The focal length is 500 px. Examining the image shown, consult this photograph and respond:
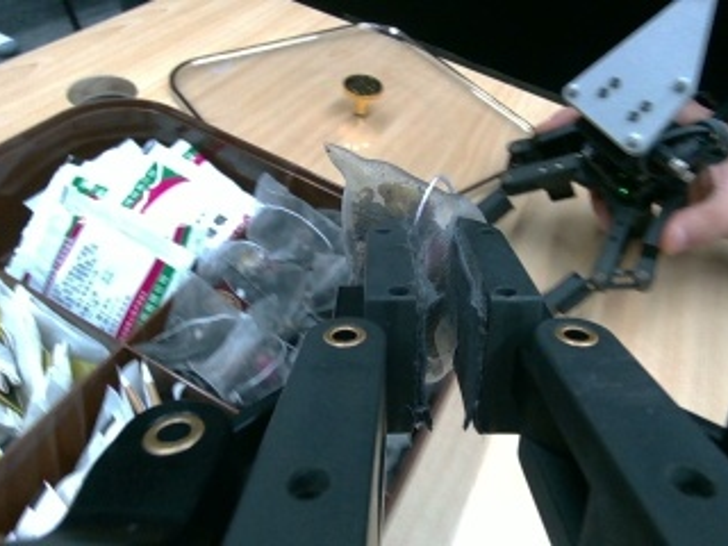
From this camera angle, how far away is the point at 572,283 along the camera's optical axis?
0.277m

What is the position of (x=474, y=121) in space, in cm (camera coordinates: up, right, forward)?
(13.6, 10.0, 43.8)

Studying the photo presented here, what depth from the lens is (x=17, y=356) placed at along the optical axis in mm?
211

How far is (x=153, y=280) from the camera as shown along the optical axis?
0.241 meters

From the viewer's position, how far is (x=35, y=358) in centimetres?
20.6

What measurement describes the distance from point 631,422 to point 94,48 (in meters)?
0.511

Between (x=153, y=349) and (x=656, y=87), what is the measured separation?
262mm

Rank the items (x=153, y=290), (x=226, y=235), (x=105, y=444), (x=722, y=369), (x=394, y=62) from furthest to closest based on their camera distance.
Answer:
1. (x=394, y=62)
2. (x=722, y=369)
3. (x=226, y=235)
4. (x=153, y=290)
5. (x=105, y=444)

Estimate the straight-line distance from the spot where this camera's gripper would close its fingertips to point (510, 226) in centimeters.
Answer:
26.2

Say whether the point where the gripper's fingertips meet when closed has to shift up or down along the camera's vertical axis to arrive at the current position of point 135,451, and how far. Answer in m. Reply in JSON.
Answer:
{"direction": "down", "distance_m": 0.019}

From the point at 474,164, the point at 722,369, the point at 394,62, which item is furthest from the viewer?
the point at 394,62

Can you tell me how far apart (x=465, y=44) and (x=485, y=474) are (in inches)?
18.09

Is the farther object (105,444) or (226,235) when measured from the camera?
(226,235)

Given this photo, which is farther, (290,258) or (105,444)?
(290,258)

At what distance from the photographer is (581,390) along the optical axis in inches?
2.54

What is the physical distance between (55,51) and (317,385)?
1.597 feet

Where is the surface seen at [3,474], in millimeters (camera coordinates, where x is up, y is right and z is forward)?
(-69, -124, 177)

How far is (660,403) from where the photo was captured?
0.200ft

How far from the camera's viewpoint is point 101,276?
0.248m

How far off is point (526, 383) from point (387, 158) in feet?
1.075

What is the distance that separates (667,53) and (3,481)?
0.327 metres

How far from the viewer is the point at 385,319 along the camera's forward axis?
0.086 m

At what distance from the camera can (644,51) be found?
23.3cm

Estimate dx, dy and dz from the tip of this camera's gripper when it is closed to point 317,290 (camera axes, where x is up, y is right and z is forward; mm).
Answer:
(-6, -39, 128)

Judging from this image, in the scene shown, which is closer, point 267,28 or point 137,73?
point 137,73

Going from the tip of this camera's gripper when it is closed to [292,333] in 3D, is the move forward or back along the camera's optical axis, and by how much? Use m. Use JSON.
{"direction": "forward", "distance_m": 0.117}

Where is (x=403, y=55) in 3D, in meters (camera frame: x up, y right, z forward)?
(0.221, 0.041, 0.500)
